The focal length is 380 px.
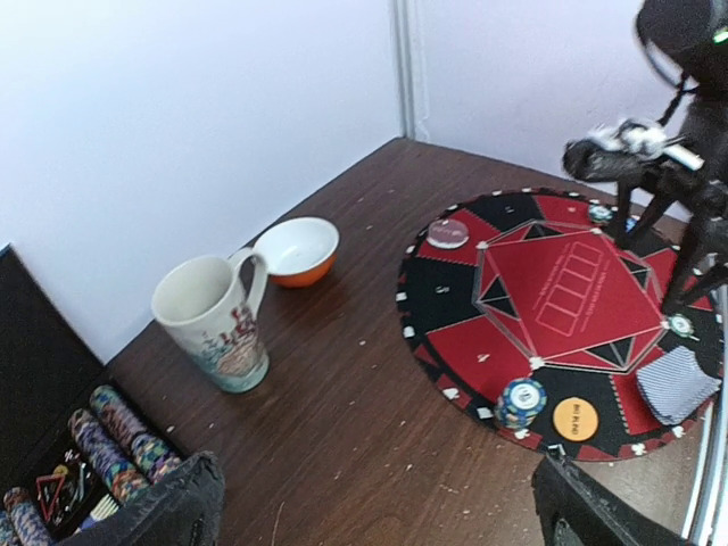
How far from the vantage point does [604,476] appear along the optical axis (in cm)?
29.4

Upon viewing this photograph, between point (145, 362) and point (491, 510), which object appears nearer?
point (491, 510)

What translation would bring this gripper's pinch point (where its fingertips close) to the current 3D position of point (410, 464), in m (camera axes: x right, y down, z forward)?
(0.033, 0.120, 0.244)

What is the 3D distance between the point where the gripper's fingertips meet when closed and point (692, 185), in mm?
256

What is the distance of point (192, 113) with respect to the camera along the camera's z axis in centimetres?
46.7

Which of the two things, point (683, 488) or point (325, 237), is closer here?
point (683, 488)

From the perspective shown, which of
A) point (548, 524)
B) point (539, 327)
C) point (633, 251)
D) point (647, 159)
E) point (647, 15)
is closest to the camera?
point (548, 524)

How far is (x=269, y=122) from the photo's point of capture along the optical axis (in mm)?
582

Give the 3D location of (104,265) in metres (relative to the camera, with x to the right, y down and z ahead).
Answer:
(-0.368, -0.026, 0.430)

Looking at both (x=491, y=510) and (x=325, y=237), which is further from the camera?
(x=325, y=237)

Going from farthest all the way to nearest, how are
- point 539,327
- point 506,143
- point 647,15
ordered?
point 506,143 → point 539,327 → point 647,15

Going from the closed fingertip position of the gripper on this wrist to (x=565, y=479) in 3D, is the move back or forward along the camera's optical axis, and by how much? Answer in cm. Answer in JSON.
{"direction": "back", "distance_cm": 1.9}

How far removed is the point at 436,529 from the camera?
289mm

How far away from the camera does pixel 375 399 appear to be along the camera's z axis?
1.292ft

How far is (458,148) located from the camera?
2.744 ft

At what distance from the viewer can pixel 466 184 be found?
680 mm

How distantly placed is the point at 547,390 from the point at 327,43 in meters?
0.667

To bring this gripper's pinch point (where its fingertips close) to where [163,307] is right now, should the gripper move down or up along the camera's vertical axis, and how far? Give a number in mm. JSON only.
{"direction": "up", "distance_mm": 29}

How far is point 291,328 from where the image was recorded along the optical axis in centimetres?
47.8

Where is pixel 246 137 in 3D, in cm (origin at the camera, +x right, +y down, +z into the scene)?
(-20.6, -23.6, 55.8)

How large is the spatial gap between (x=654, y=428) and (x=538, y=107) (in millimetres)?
609

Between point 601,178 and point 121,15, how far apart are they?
0.542m

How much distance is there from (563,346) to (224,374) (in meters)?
0.379

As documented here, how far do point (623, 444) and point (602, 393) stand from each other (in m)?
0.064

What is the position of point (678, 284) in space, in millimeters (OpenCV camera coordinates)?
(213, 0, 210)

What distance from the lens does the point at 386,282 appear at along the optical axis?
519 millimetres

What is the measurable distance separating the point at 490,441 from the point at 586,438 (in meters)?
0.100
